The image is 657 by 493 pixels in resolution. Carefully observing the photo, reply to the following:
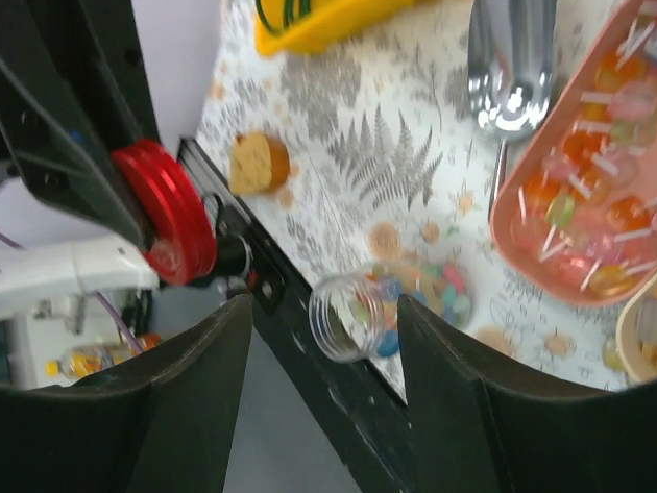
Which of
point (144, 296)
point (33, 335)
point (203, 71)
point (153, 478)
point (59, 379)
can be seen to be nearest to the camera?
point (153, 478)

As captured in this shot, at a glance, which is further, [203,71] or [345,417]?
[203,71]

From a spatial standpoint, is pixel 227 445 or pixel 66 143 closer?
pixel 227 445

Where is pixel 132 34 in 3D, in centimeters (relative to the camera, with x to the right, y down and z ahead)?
(-8.6, -9.4, 18.0)

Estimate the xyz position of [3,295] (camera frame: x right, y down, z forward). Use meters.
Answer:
(-0.339, 0.051, 0.421)

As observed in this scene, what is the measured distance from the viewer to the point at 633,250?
250 mm

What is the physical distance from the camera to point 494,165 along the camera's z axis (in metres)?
0.33

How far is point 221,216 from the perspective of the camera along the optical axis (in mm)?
663

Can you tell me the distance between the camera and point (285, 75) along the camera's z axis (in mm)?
537

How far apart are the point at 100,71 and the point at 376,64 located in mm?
307

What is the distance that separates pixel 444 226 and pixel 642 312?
0.529 feet

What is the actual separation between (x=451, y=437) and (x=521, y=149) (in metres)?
0.28

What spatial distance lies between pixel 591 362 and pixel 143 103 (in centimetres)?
31.9

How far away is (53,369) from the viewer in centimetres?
78.5

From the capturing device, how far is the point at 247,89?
0.61 metres

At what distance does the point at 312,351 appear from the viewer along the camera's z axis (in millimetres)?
512

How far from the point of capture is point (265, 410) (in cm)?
60.0

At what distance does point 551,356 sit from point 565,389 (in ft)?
0.90

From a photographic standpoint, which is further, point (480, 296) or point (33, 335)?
point (33, 335)

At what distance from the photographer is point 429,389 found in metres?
0.10

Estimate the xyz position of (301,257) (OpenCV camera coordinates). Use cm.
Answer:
(-3.4, 1.5, 52.2)

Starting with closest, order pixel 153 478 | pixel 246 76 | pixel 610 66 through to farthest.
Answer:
1. pixel 153 478
2. pixel 610 66
3. pixel 246 76

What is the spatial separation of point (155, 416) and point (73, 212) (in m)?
0.16
